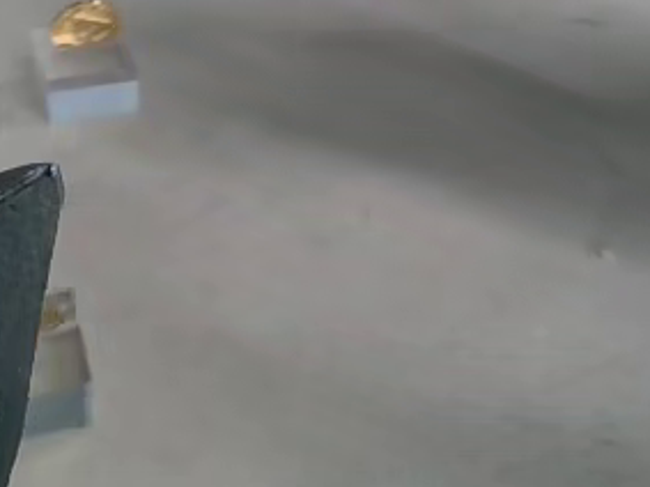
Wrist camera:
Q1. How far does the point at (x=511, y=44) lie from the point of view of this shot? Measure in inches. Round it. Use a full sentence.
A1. The point at (x=511, y=44) appears at a camera distance of 14 in.

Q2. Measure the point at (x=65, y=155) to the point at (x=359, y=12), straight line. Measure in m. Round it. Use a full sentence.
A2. From the point at (x=65, y=155) to the point at (x=359, y=12) it is 0.14 m.

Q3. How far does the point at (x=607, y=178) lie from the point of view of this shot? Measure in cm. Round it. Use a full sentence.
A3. The point at (x=607, y=178) has a depth from the camera of 30 cm.

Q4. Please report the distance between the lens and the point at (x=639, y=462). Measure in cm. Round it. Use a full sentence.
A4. The z-distance from the camera to the point at (x=639, y=462) is 23 cm.

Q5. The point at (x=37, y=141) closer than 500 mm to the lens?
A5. Yes.

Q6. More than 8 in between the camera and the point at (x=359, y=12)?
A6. Yes.

